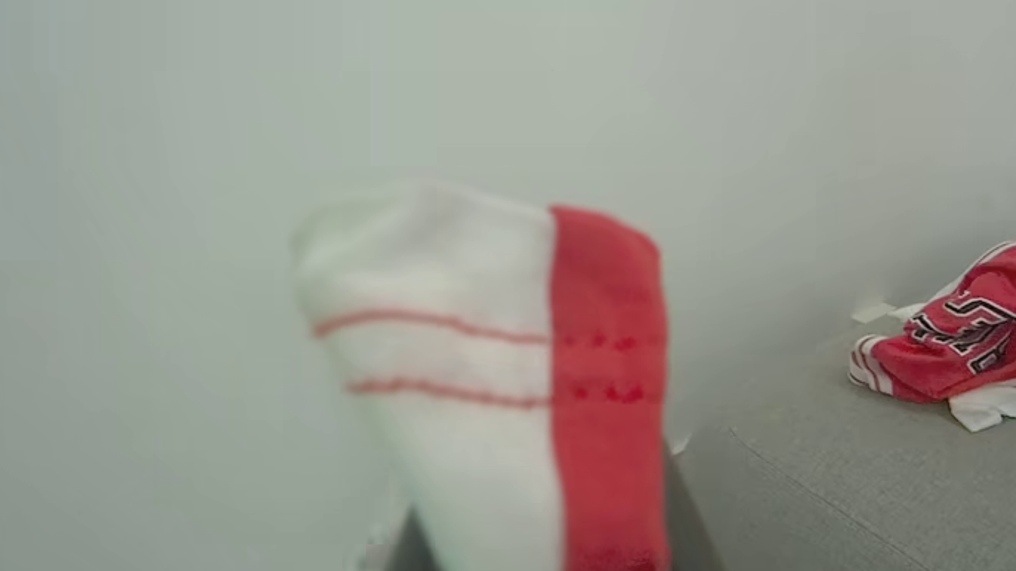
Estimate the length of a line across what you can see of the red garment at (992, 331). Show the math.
Actual span ~ 10.0 cm
Edge pixels: (983, 258), (999, 382)
Apparent span = sqrt((999 - 983)**2 + (382 - 258)**2) = 125 px
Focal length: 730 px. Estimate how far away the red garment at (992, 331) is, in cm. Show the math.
Distance = focal length * actual span / apparent span = 730 * 10.0 / 125 = 58.4 cm
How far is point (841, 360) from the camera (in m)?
0.681
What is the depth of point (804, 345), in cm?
110.3
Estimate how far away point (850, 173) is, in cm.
102.7
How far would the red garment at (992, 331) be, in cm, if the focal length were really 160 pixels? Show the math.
Distance = focal length * actual span / apparent span = 160 * 10.0 / 125 = 12.8 cm
